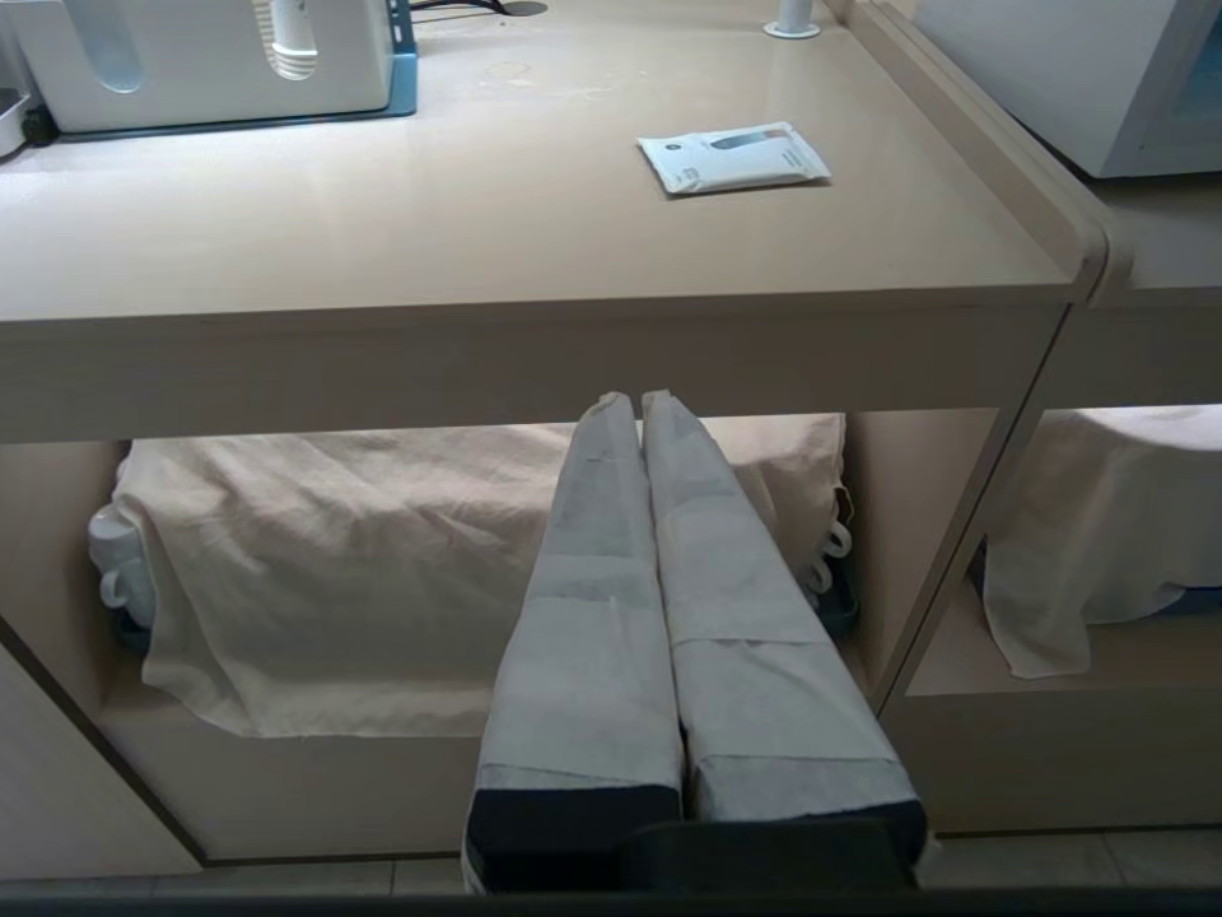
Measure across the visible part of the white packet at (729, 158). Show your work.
Real span ~ 12.3 cm
Endpoints: (653, 167), (813, 149)
Span in pixels = sqrt((813 - 653)**2 + (167 - 149)**2) = 161 px
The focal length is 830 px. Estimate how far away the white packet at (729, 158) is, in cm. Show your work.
Depth = focal length * real span / span in pixels = 830 * 12.3 / 161 = 63.4 cm
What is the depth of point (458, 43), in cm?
85.9
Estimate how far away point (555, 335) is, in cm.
51.6
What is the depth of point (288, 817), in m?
1.024
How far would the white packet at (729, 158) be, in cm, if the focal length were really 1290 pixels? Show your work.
Depth = focal length * real span / span in pixels = 1290 * 12.3 / 161 = 98.6 cm
